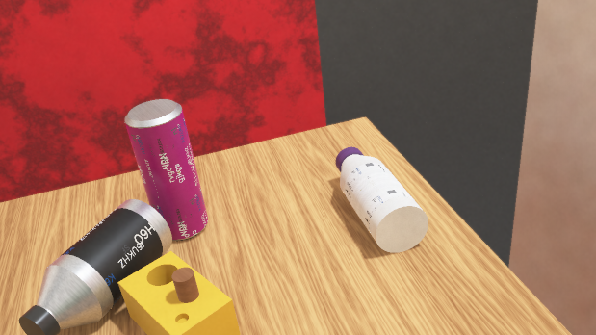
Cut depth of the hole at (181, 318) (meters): 0.005 m
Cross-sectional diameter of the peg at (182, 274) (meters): 0.017 m
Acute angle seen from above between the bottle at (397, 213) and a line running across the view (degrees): 74°
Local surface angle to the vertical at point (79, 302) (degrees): 17°
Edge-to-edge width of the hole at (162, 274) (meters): 0.026 m
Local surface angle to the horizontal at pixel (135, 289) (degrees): 1°
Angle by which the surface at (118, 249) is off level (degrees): 47°
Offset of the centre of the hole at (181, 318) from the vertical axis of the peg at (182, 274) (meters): 0.024 m
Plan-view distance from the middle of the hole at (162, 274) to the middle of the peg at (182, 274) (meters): 0.037 m
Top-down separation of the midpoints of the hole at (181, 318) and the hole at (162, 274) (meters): 0.056 m
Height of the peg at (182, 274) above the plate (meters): 0.021 m
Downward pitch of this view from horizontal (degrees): 31°
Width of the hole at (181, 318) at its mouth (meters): 0.010 m
